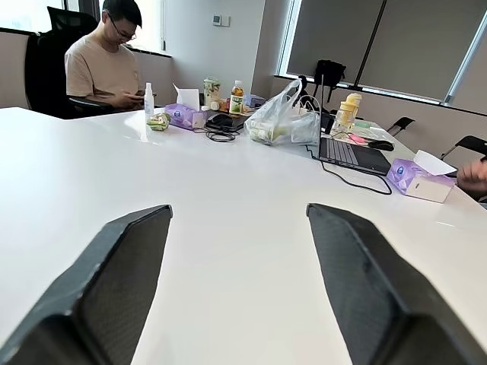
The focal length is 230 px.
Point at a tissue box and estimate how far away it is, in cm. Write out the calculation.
Position in the image: (406, 175)
Edges: (413, 196), (425, 169)
Apparent size = sqrt((425 - 413)**2 + (196 - 169)**2) = 30 px
Real size ~ 7.0 cm
Distance = focal length * real size / apparent size = 230 * 7.0 / 30 = 53.7 cm
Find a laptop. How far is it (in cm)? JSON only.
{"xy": [362, 159], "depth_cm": 76.4}
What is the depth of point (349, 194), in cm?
53.8
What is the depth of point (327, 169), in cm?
66.0
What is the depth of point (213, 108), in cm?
109.2
